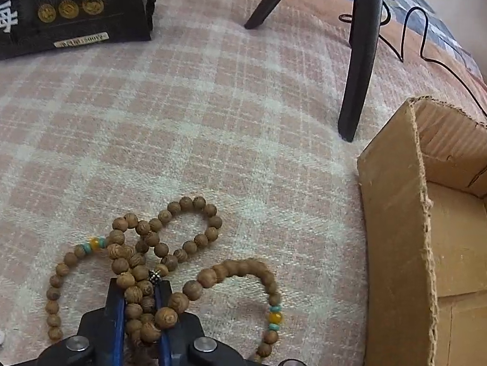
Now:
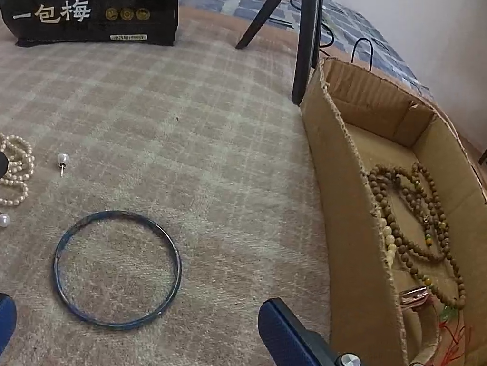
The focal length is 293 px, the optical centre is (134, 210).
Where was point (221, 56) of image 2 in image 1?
[226, 54]
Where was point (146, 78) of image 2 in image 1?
[106, 132]
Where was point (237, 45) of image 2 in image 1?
[248, 24]
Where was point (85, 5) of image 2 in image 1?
[8, 7]
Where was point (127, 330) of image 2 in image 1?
out of view
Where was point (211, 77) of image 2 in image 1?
[213, 108]
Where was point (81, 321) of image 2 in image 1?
out of view
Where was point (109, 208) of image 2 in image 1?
out of view
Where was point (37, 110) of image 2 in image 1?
out of view
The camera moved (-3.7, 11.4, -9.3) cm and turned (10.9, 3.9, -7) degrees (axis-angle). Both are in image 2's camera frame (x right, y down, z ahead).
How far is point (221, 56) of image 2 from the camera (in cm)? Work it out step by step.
Same point in image 1: (226, 54)
Lens distortion: too large to triangulate
Estimated depth ≈ 30.8 cm
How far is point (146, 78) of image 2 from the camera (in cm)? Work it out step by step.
Same point in image 1: (106, 132)
Lens distortion: too large to triangulate
Estimated depth ≈ 27.1 cm
